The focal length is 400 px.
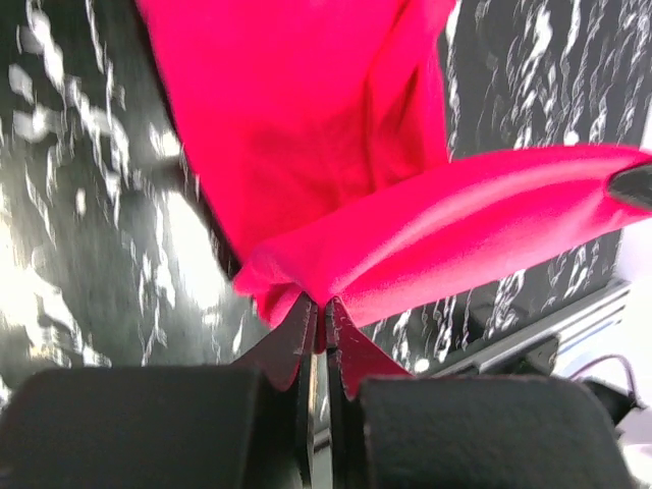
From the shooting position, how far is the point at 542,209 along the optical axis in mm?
211

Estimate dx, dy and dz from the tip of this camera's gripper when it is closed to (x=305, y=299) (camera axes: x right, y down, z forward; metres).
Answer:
(-0.005, -0.003, -0.018)

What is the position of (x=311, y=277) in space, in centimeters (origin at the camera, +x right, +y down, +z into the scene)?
(-0.6, 1.0, 13.5)

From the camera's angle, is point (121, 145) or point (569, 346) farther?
point (569, 346)

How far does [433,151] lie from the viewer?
1.131ft

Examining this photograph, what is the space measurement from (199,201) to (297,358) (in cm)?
21.7

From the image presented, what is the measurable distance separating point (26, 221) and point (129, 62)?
11.1 centimetres

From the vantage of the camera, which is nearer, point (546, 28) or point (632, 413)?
point (546, 28)

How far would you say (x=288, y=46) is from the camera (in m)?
0.265

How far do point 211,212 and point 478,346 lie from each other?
0.389 meters

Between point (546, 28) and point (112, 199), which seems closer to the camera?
point (112, 199)

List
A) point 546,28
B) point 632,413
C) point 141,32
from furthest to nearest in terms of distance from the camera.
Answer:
point 632,413, point 546,28, point 141,32

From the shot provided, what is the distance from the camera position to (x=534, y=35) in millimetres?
389

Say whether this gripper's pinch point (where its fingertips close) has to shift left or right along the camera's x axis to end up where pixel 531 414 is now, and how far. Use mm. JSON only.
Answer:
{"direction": "right", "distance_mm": 18}

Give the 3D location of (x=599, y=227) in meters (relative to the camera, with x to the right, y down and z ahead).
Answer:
(0.163, -0.012, 0.235)

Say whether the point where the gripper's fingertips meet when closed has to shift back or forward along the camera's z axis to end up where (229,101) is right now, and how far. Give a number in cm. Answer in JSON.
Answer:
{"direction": "forward", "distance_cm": 10.9}

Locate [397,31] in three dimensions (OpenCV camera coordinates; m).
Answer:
(0.054, -0.168, 0.305)

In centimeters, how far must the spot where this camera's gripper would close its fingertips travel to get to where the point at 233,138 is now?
16.3

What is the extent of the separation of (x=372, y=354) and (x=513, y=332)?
1.727ft

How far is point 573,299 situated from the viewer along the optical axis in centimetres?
60.0

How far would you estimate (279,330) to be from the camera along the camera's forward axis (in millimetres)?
101

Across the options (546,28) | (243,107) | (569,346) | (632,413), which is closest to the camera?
(243,107)

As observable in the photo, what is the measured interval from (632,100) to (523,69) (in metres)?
0.232

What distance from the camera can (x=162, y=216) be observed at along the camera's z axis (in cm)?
26.7

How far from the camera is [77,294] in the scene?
0.838 feet

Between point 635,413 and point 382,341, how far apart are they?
291 millimetres

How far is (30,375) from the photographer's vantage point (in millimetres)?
256
